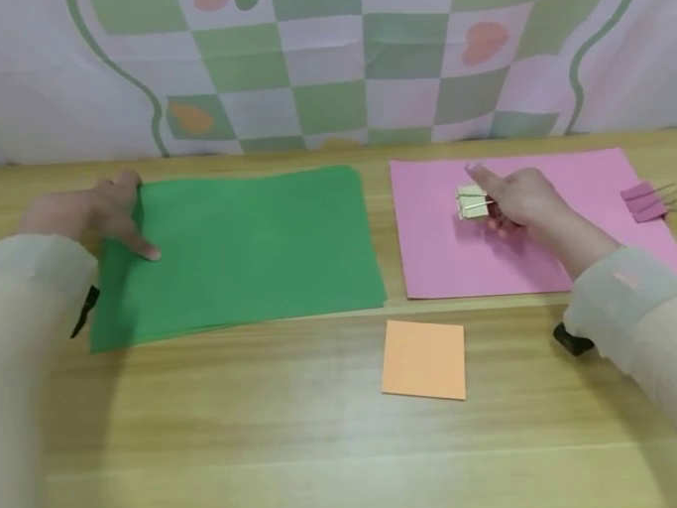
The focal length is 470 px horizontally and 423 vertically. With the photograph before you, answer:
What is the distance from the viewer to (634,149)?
58.3cm

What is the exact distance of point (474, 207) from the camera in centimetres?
48.7

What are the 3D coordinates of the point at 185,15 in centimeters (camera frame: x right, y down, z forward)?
(-14.5, -25.0, 43.6)

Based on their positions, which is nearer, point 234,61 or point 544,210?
point 544,210

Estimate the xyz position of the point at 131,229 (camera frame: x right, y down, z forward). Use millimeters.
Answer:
(-218, -29, 509)

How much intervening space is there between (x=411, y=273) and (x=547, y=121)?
0.30 meters

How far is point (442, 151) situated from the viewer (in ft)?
2.01

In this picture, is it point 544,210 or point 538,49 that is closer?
point 544,210

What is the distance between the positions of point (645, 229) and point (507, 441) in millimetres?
301

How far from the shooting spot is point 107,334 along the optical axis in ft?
1.61

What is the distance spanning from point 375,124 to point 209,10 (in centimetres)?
24.2

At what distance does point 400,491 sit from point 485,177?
0.33m

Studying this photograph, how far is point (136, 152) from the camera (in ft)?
2.07

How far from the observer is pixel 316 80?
52.2 centimetres

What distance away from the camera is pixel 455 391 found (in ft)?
1.42

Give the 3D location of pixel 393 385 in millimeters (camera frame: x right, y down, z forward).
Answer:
(51, 133, 442)

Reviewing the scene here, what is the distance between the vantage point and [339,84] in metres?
0.53

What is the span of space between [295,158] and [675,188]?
0.46 metres

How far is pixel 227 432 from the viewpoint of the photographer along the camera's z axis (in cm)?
43.4

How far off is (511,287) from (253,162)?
38.3cm
